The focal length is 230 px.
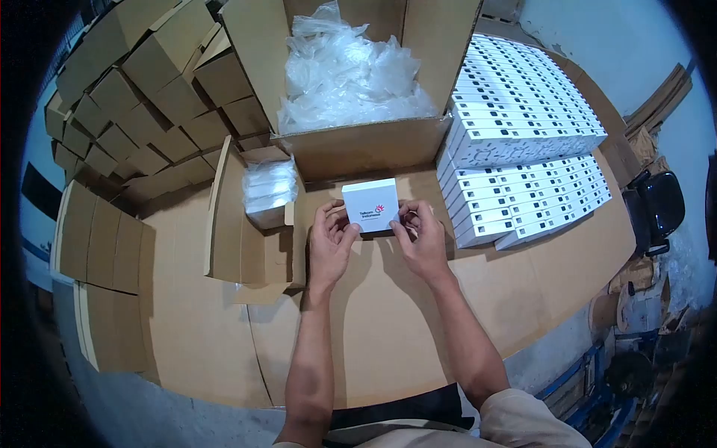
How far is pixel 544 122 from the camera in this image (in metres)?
0.35

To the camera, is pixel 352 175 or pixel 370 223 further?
pixel 352 175

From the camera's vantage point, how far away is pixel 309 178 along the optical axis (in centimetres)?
43.7

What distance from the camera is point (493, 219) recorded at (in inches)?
13.93

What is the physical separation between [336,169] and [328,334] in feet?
0.99

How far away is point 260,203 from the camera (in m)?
0.34

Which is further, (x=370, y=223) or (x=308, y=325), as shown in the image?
(x=370, y=223)

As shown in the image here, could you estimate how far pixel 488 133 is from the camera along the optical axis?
1.042ft

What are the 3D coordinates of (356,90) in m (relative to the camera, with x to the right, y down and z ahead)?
(-0.035, -0.237, 0.414)

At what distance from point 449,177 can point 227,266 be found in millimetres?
411

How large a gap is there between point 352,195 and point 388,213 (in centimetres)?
6.6

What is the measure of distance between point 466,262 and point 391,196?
202mm

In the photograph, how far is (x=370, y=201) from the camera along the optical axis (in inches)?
14.34

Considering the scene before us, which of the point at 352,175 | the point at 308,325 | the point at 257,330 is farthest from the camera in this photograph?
the point at 352,175

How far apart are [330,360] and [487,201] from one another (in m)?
0.38

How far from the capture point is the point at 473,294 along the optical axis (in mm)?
388

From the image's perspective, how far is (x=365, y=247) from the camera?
0.41 meters

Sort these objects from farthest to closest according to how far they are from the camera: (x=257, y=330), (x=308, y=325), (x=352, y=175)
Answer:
(x=352, y=175), (x=257, y=330), (x=308, y=325)

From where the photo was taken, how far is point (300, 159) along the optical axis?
392mm

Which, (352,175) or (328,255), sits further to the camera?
(352,175)

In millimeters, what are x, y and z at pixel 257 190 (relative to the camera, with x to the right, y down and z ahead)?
(-193, -31, 345)

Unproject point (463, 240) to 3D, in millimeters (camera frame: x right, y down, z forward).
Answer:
(164, 58, 394)

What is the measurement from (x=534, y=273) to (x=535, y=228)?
4.61 inches
